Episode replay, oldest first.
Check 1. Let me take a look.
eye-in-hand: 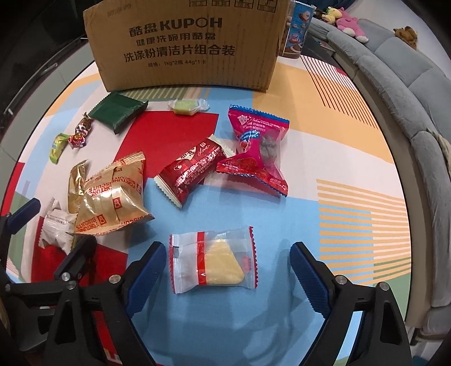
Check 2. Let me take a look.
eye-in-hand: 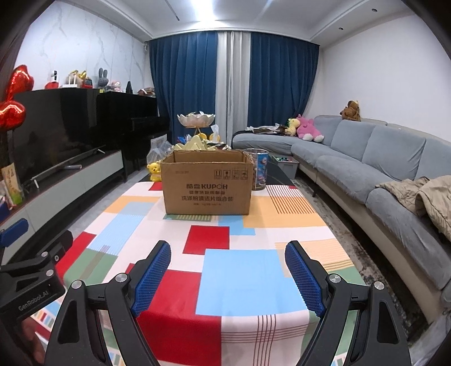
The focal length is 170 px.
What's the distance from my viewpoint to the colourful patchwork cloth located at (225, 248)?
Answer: 35.8 centimetres
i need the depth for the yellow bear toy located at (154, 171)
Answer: 68.5 centimetres
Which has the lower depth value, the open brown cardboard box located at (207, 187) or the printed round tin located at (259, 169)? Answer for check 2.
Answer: the open brown cardboard box
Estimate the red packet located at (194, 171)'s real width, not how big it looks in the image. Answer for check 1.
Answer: 2.5 centimetres
